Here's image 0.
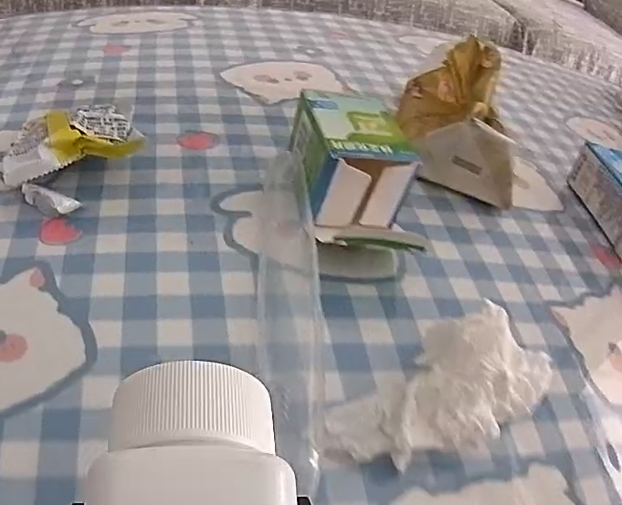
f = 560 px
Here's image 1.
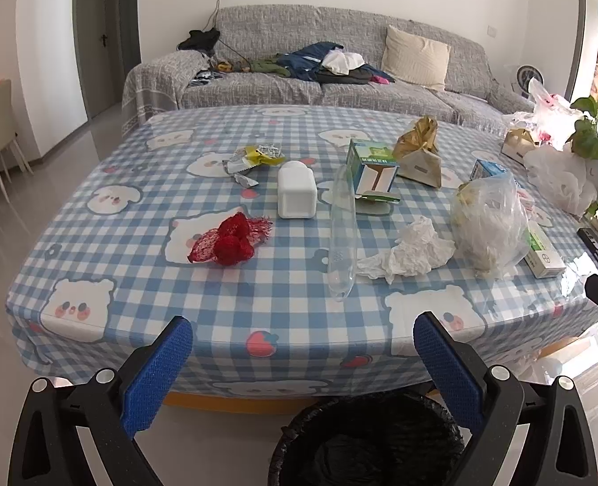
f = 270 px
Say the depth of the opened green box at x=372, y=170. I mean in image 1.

31.1 cm

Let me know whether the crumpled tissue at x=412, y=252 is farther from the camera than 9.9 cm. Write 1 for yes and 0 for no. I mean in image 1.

1

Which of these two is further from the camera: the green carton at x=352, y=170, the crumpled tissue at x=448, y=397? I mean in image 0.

The green carton

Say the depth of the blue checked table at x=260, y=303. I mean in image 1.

22.1 cm

